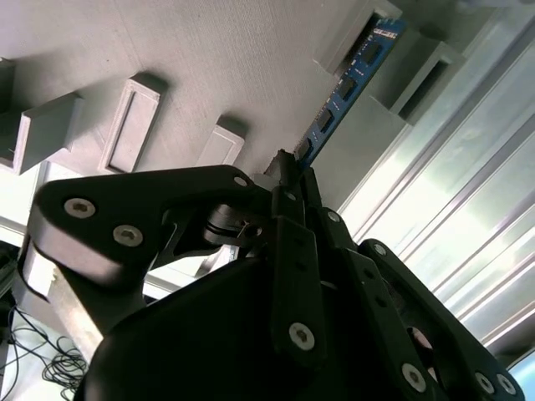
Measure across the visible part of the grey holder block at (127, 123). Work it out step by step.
Real size ≈ 1.9 cm
Edges: (114, 119), (150, 131)
Size in pixels = √((150 − 114)² + (131 − 119)²) = 38 px
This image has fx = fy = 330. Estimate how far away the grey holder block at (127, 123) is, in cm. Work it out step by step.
Distance from the camera = focal length × real size / size in pixels = 330 × 1.9 / 38 = 16.5 cm
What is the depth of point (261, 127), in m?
0.182
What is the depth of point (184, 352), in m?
0.060
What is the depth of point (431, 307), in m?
0.100
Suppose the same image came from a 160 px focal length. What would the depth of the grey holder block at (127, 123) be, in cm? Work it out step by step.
Distance from the camera = focal length × real size / size in pixels = 160 × 1.9 / 38 = 8.0 cm
